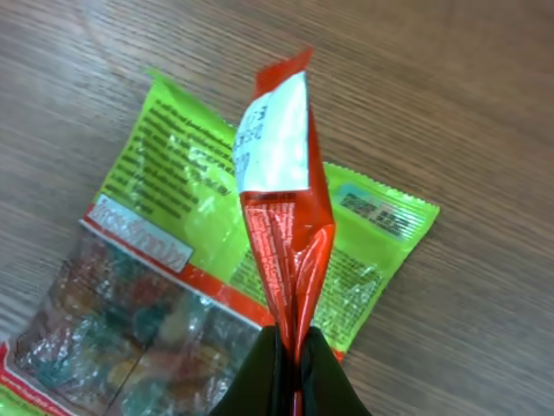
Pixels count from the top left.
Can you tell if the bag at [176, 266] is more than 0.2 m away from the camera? no
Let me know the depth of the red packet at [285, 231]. 0.090 m
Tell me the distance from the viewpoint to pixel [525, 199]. 0.182 m
